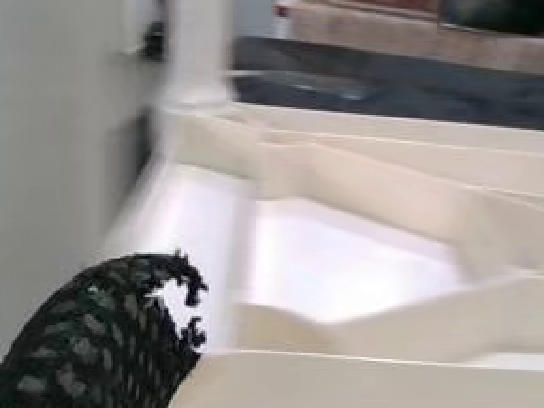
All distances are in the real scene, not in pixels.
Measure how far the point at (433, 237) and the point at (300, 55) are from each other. 37.9 cm
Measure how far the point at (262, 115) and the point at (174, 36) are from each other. 6.7 cm
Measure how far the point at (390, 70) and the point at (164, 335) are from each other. 66.8 cm
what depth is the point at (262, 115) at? 45.4 cm
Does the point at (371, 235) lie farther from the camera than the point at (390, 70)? no
